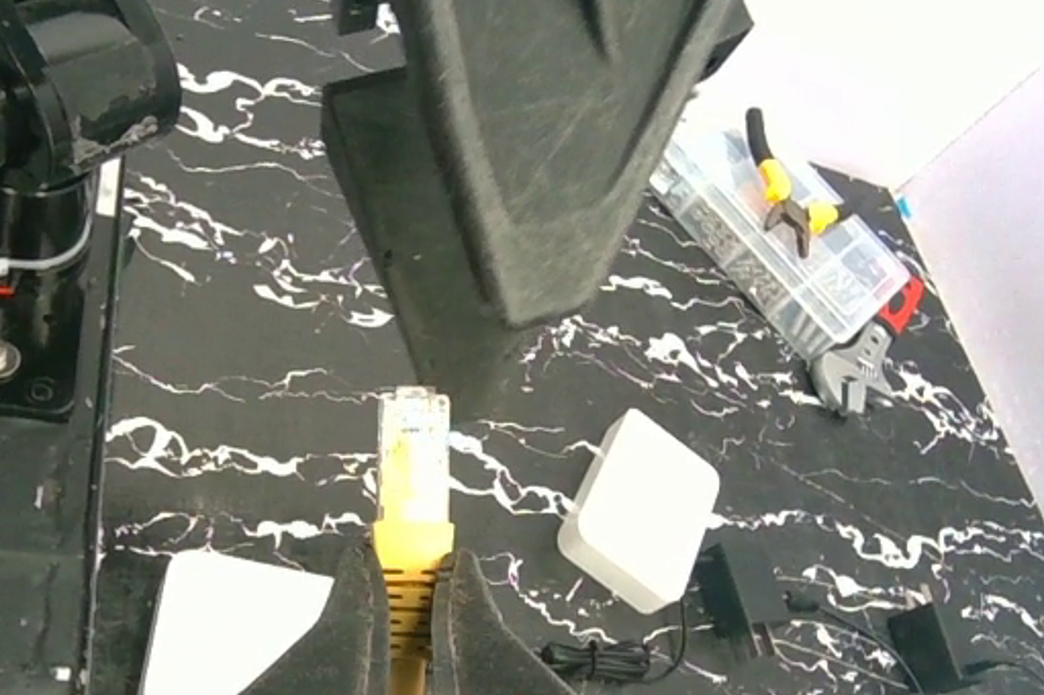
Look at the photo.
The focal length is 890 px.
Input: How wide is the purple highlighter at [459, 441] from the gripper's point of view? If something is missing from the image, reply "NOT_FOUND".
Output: NOT_FOUND
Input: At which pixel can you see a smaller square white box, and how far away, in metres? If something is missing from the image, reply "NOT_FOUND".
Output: [638, 507], 0.483 m
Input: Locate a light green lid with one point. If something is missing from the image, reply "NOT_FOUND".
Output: NOT_FOUND
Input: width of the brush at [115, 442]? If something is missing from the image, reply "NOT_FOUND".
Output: NOT_FOUND
